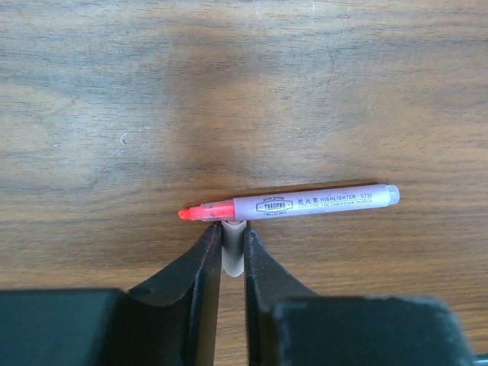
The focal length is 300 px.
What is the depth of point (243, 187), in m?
0.14
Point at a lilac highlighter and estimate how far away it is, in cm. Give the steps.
Pixel: (305, 204)
Endpoints: (178, 215), (399, 194)
Span in pixels = sqrt((399 - 178)**2 + (215 - 194)**2) = 222 px
Actual span ~ 10.7 cm
Distance = focal length * actual span / span in pixels = 300 * 10.7 / 222 = 14.5 cm
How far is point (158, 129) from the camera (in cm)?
12.5
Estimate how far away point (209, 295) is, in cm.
9.6
